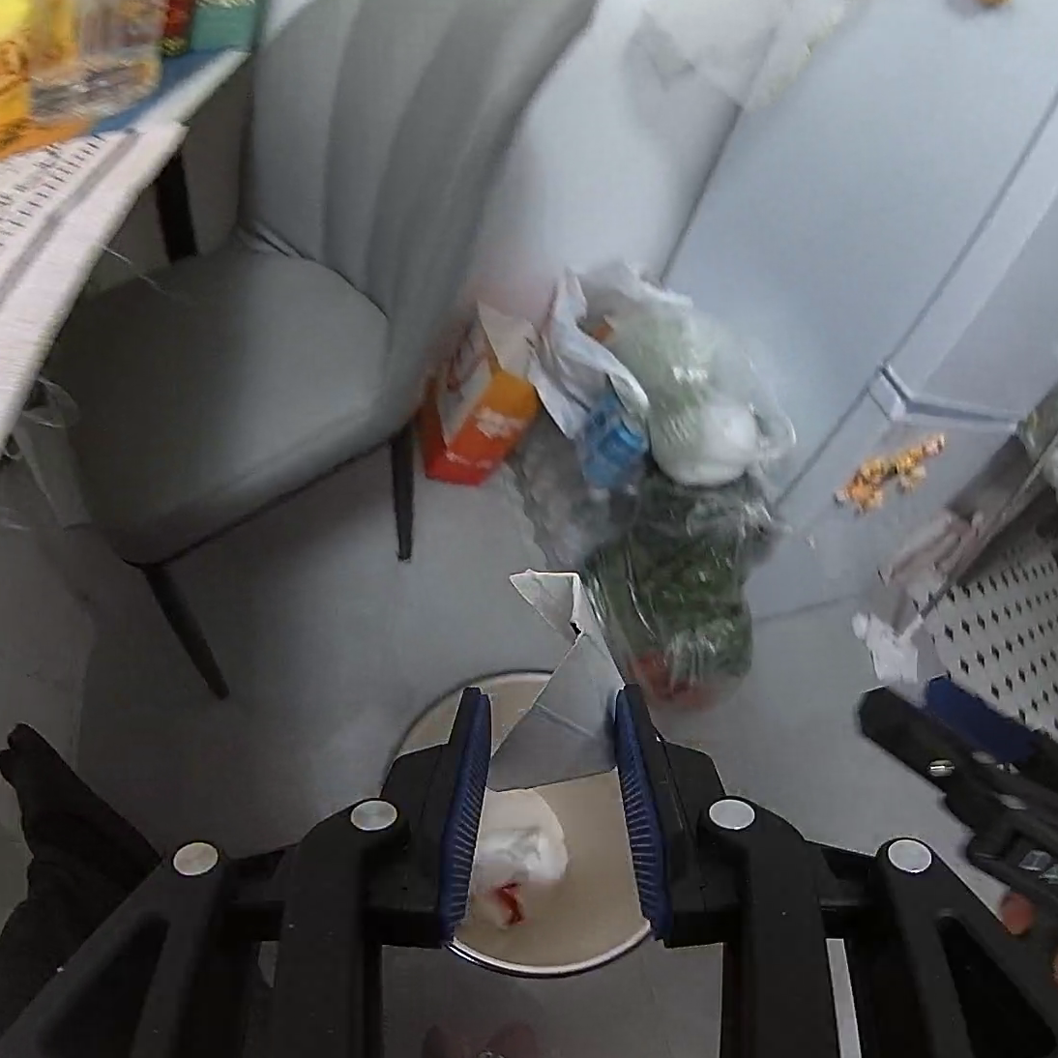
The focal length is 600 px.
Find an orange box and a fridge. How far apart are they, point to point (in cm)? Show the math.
Orange box: pixel (481, 404), depth ≈ 96.9 cm
Fridge: pixel (916, 234), depth ≈ 54.7 cm
Difference in the image plane ≈ 57.9 cm
Depth difference = 96.9 - 54.7 = 42.2 cm
Straight-line distance = sqrt(difference in the image plane^2 + depth difference^2) = sqrt(57.9^2 + 42.2^2) = 71.6 cm
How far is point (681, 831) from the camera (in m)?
0.080
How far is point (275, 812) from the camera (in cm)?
78.8
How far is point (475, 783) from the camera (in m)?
0.099
